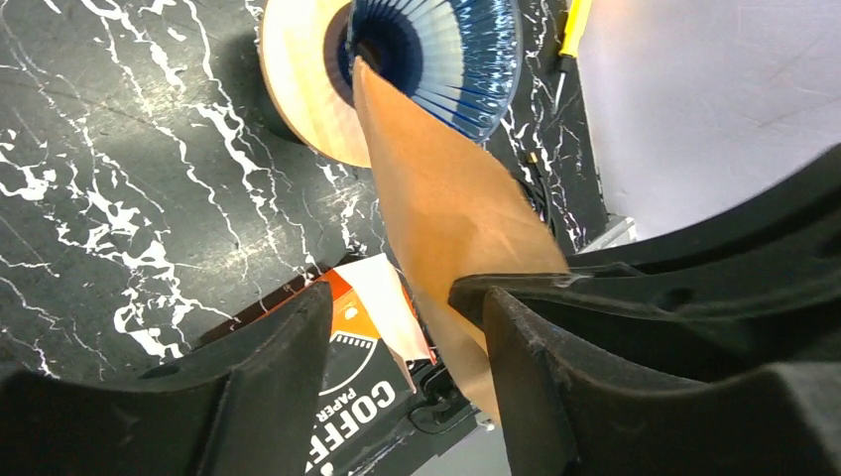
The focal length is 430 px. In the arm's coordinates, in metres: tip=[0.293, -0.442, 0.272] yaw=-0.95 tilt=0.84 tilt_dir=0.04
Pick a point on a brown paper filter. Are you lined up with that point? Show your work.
Brown paper filter: pixel (465, 228)
Where the gripper would land if lowered vertically: (253, 211)
Gap right in the picture ≈ 0.014 m
Gap up in the picture ≈ 0.023 m (as if seen from straight overhead; perspective puts the point's pixel below the landing spot)
Picture right, in the arm's axes = (cos(yaw), sin(yaw)) = (cos(-0.95), sin(-0.95)) = (0.582, -0.813)
Picture up, in the arm's axes = (-sin(yaw), cos(yaw)) = (0.813, 0.582)
Move = gap right * picture right + gap up * picture up = 0.014 * (0.582, -0.813) + 0.023 * (0.813, 0.582) = (0.027, 0.002) m
New position = tip + move = (0.293, -0.442) + (0.027, 0.002) = (0.320, -0.440) m
Length of the move = sqrt(0.027^2 + 0.002^2) = 0.027 m
Lined up (within 0.02 m)? 0.027 >= 0.02, so no
